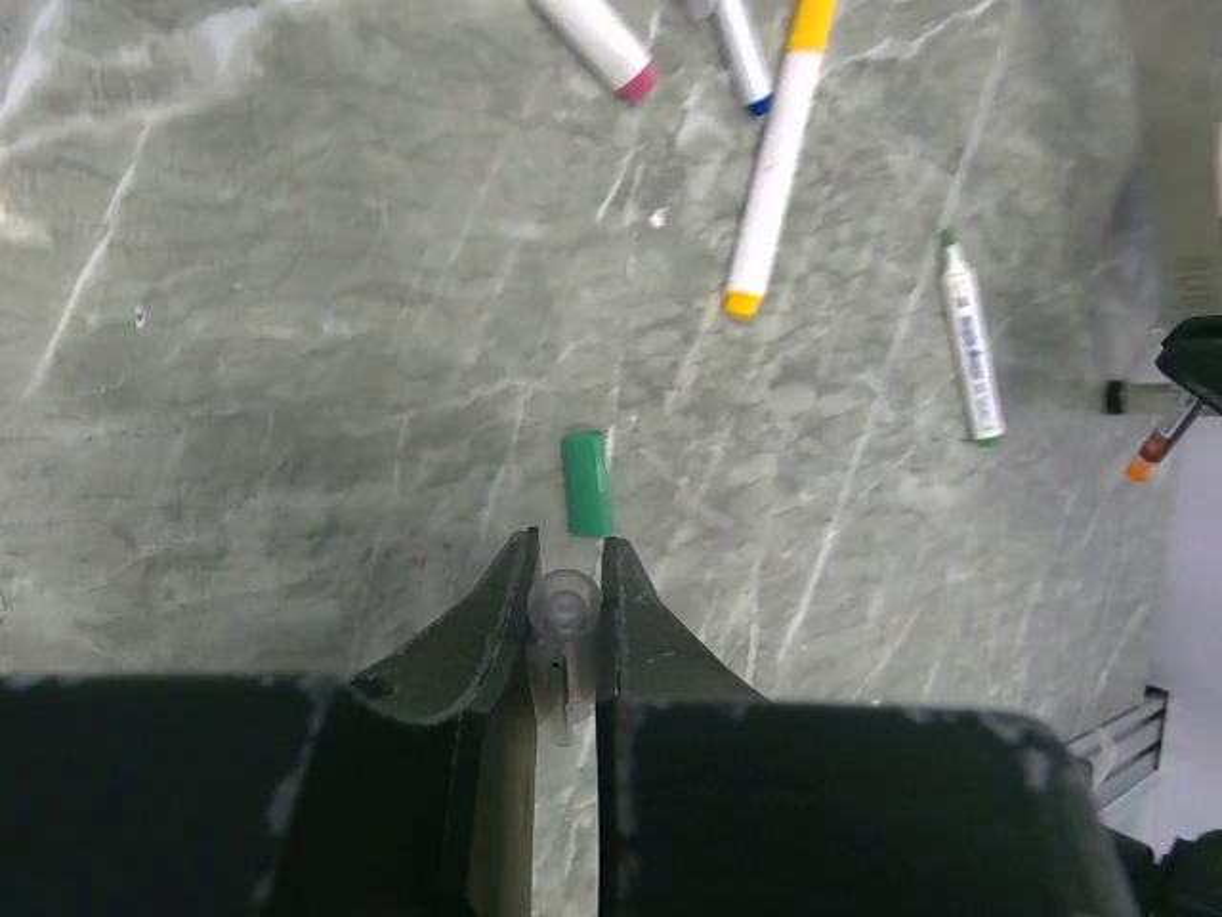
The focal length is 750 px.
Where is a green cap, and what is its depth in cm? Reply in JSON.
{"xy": [583, 449], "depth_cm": 21.5}
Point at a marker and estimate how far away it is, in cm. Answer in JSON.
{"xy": [760, 220], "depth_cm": 24.7}
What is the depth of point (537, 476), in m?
0.214
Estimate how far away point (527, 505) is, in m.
0.213
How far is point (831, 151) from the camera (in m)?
0.277
